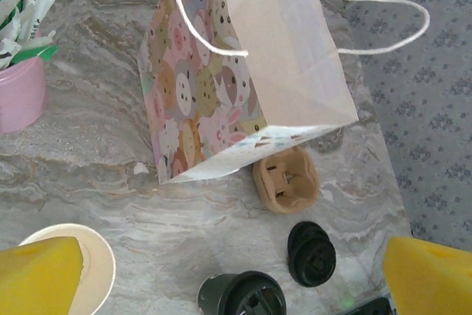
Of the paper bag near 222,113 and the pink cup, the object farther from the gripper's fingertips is the pink cup.
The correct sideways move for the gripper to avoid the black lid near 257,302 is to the left.
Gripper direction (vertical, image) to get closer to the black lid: down.
